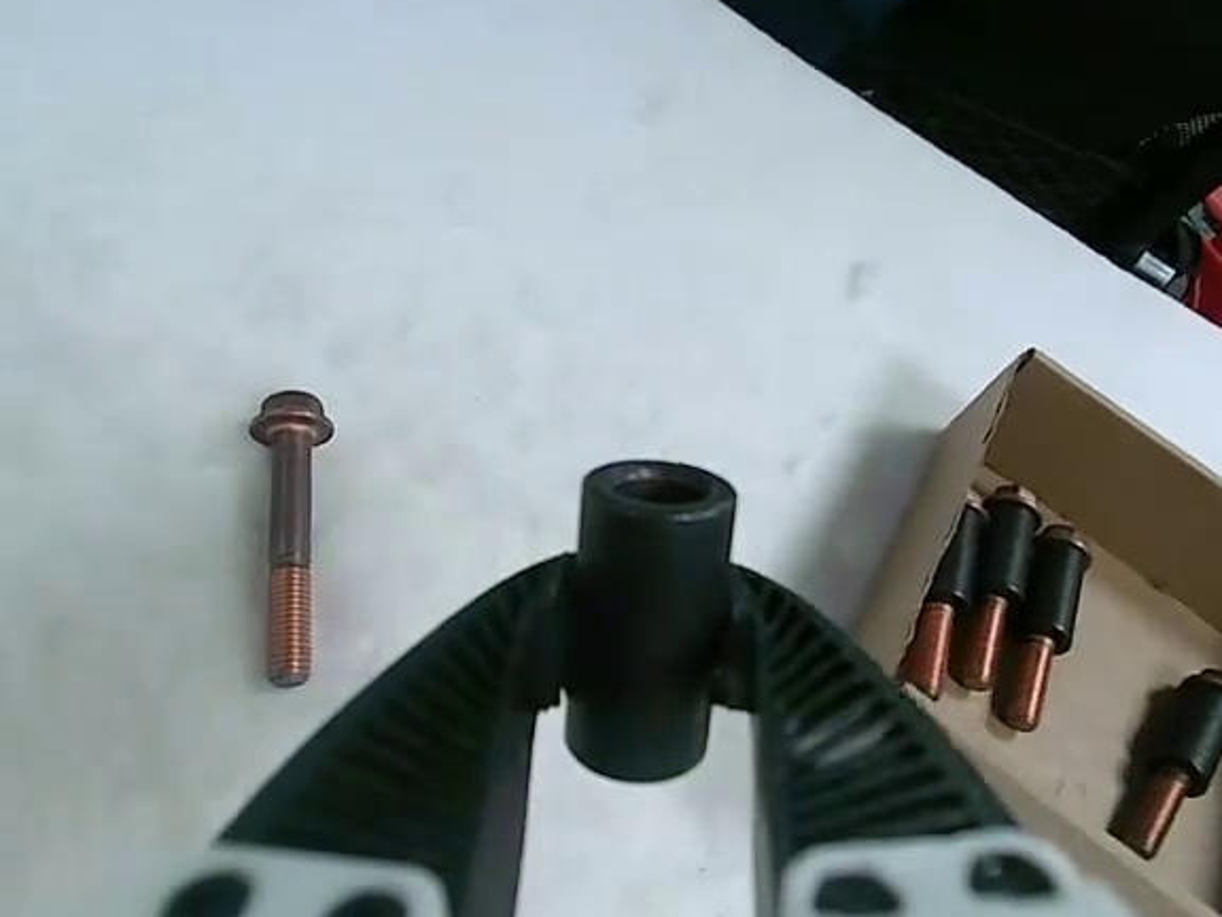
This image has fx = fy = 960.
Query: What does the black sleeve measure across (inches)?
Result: 0.8 inches
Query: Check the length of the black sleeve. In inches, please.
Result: 1.7 inches
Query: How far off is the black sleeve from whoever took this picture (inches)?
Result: 4.7 inches
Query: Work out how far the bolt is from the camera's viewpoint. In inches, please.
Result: 9.2 inches
